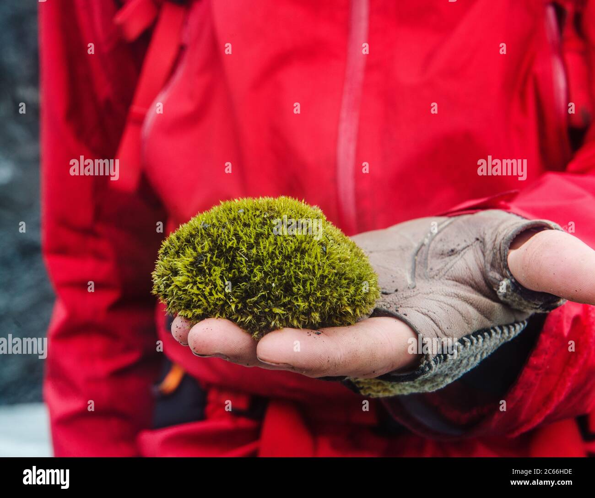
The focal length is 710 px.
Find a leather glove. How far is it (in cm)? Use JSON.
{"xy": [450, 294], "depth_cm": 27.1}
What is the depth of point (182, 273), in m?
0.26
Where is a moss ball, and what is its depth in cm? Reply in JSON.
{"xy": [265, 268], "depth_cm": 25.2}
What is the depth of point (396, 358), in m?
0.25
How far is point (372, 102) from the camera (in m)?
0.36
